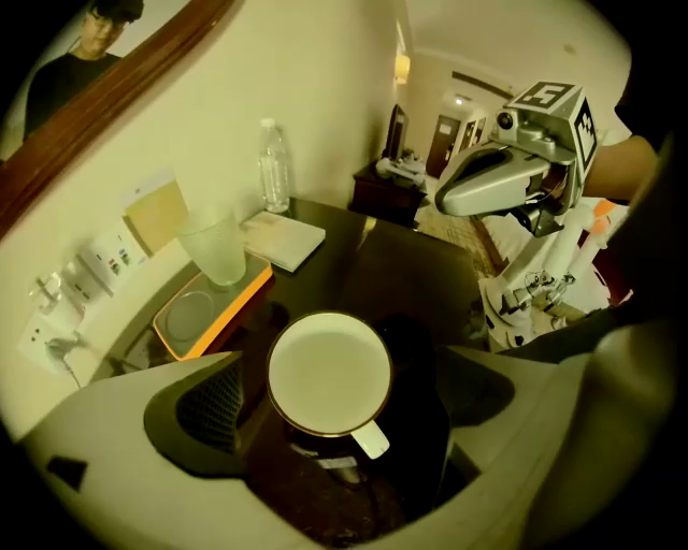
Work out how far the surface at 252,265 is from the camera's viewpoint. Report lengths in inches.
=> 9.3 in.
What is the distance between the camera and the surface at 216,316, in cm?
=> 17.5 cm.
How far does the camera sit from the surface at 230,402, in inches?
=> 2.6 in.
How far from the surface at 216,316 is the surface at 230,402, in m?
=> 0.147 m.
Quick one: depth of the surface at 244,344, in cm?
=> 17.4 cm.
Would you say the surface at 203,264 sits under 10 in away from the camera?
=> Yes.
